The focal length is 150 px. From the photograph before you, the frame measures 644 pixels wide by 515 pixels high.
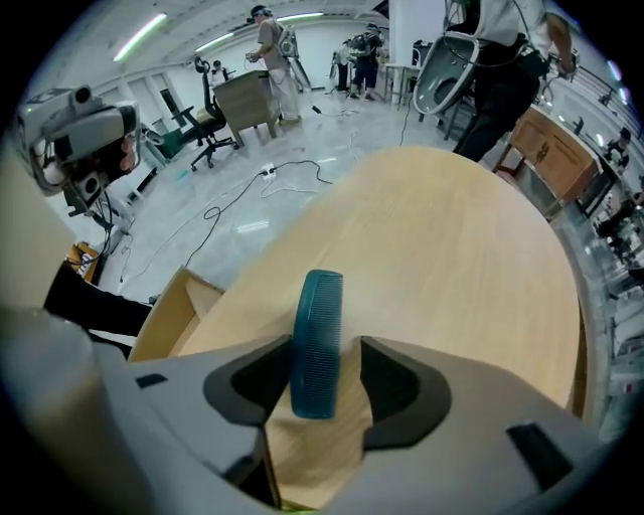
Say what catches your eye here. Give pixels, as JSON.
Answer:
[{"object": "dark teal comb", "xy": [316, 336]}]

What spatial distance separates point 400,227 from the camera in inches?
5.78

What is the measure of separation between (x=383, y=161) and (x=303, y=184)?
796mm

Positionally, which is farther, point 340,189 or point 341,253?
point 340,189

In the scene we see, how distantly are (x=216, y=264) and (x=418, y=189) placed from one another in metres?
0.879

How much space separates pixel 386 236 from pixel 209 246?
0.955 m

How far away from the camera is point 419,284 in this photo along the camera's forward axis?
0.120 metres

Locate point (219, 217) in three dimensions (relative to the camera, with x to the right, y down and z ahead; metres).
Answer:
(-0.685, -0.281, 0.856)

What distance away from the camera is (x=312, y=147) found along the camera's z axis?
112.9cm

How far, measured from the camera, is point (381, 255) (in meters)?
0.135

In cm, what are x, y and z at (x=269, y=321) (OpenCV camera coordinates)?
(-4.8, 5.2, 12.0)

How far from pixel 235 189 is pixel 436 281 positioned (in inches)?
49.78

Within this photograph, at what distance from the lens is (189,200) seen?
1.033 m

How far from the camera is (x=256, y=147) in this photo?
130.1cm

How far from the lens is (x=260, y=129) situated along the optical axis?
5.314 ft

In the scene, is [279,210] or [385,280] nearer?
[385,280]

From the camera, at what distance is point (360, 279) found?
0.128 meters

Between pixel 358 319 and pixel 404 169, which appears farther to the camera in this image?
pixel 404 169
